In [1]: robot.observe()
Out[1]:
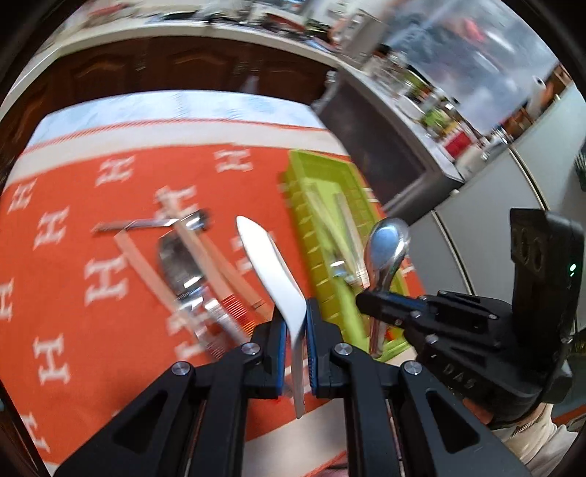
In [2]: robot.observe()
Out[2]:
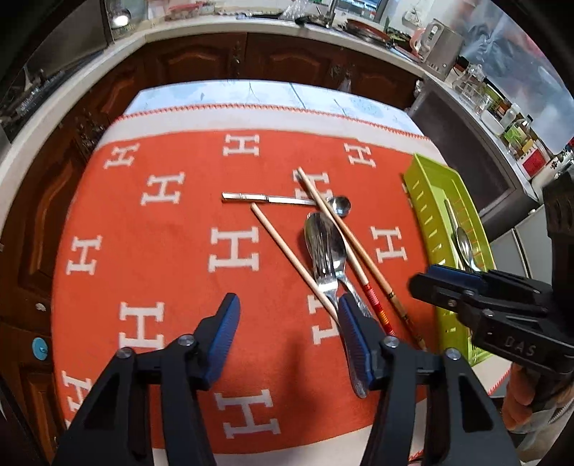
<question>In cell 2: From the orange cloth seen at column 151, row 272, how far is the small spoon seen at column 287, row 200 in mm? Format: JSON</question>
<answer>{"estimate_mm": 158}</answer>
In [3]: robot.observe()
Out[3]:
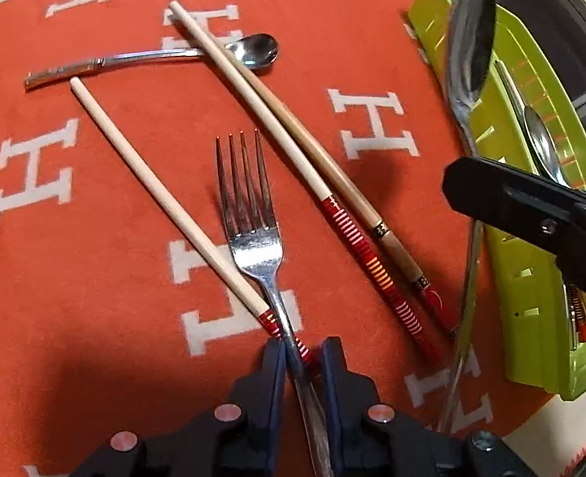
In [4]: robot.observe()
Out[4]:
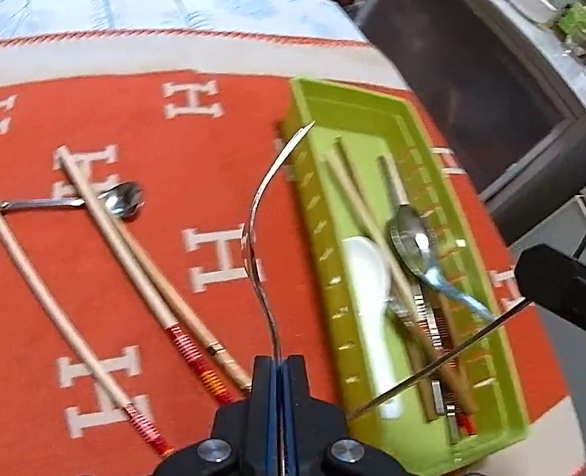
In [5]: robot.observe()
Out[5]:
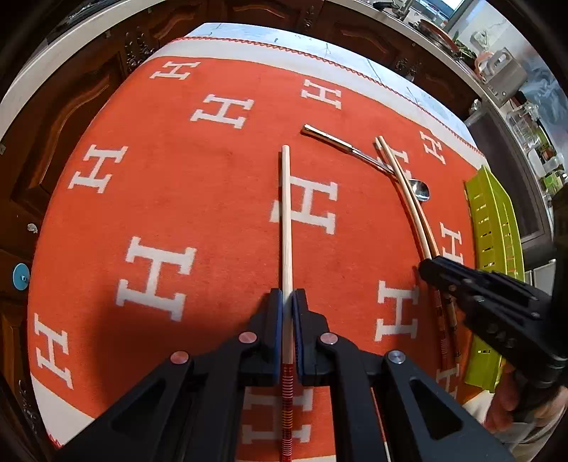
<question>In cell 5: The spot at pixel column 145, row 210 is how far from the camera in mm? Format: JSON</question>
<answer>{"estimate_mm": 125}</answer>
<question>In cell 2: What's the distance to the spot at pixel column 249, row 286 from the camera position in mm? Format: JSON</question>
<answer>{"estimate_mm": 191}</answer>
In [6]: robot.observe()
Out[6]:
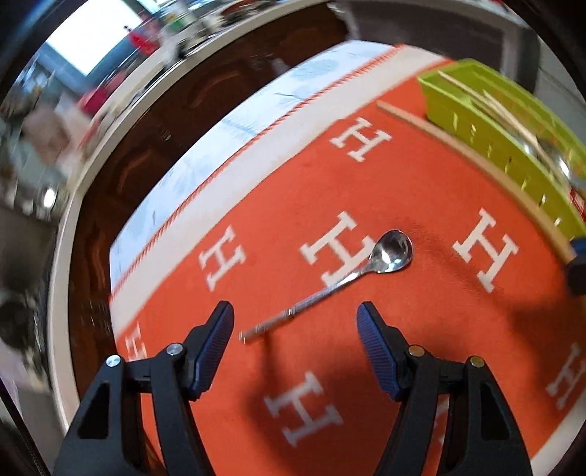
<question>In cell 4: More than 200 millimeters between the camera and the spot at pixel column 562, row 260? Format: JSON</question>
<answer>{"estimate": false}</answer>
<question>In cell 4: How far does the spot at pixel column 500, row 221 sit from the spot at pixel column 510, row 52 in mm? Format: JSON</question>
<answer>{"estimate_mm": 316}</answer>
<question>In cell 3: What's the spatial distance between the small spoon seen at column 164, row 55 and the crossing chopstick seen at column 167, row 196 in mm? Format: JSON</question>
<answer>{"estimate_mm": 85}</answer>
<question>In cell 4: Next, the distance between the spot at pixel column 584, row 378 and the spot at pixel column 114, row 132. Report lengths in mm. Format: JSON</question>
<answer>{"estimate_mm": 748}</answer>
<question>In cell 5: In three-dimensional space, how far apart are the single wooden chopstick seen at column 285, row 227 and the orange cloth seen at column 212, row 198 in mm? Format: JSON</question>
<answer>{"estimate_mm": 53}</answer>
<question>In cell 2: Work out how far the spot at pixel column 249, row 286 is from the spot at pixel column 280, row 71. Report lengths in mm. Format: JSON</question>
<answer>{"estimate_mm": 786}</answer>
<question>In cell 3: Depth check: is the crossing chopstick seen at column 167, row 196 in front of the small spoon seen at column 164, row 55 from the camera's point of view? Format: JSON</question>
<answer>{"estimate": true}</answer>
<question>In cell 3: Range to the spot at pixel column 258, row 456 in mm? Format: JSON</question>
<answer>{"estimate_mm": 63}</answer>
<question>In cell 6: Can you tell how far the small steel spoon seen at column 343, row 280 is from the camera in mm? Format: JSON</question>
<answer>{"estimate_mm": 149}</answer>
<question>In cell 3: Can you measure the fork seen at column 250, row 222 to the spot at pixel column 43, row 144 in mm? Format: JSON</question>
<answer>{"estimate_mm": 110}</answer>
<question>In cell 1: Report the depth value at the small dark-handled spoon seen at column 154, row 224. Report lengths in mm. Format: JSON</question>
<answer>{"estimate_mm": 215}</answer>
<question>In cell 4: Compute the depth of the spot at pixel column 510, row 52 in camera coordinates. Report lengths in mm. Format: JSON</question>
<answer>{"estimate_mm": 611}</answer>
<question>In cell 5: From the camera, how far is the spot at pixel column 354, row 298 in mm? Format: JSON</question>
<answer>{"estimate_mm": 142}</answer>
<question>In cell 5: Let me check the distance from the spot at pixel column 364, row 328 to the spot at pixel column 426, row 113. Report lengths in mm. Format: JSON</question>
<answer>{"estimate_mm": 372}</answer>
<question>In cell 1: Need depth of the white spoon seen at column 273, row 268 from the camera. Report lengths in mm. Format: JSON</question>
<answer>{"estimate_mm": 111}</answer>
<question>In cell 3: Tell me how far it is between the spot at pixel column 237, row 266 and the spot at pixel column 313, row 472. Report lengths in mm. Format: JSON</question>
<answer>{"estimate_mm": 92}</answer>
